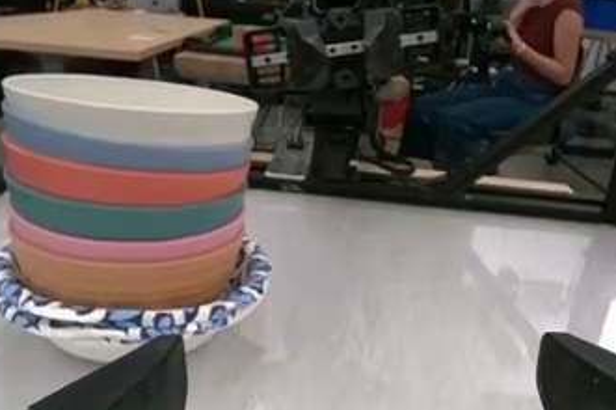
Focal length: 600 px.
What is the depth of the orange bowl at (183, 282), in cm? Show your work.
Actual size ~ 13.3 cm
Edge pixels: (21, 273), (229, 273)
Apparent size = 229 - 21 = 208 px
Distance = focal length * actual size / apparent size = 600 * 13.3 / 208 = 38.4 cm
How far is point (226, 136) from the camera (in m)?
0.364
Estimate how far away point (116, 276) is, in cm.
36.7
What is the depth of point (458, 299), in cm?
54.3
